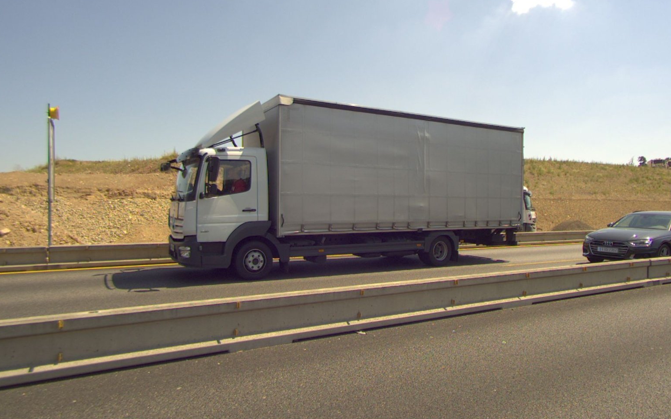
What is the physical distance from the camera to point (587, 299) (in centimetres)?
671

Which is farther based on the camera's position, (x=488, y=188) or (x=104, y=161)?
(x=104, y=161)

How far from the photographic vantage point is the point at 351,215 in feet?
30.4

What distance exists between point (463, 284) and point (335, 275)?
3448 millimetres

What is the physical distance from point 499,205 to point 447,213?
6.82 feet

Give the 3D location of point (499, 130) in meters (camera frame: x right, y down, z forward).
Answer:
(4.47, -2.07, 11.54)

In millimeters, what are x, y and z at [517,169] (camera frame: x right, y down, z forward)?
(5099, -1073, 11908)

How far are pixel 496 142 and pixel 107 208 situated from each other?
31299 mm

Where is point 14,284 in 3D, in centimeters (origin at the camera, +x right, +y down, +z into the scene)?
(-545, 123, 738)

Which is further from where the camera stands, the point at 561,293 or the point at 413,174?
the point at 413,174

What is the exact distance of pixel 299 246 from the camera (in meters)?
9.19

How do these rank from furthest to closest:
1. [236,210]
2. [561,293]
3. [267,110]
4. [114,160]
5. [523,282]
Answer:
[114,160] → [267,110] → [236,210] → [561,293] → [523,282]

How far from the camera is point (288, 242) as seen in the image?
880 centimetres

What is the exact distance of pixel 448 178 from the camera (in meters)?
10.7

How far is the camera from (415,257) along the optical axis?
11614 mm

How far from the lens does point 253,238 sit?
857 cm

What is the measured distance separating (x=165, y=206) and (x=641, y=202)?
7484 centimetres

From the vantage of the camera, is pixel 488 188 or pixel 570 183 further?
pixel 570 183

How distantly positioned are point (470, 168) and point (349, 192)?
145 inches

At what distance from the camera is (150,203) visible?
35.6 m

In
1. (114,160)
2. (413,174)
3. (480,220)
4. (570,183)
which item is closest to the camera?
(413,174)

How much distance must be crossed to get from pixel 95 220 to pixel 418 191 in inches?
1165

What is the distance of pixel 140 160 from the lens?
48903 millimetres
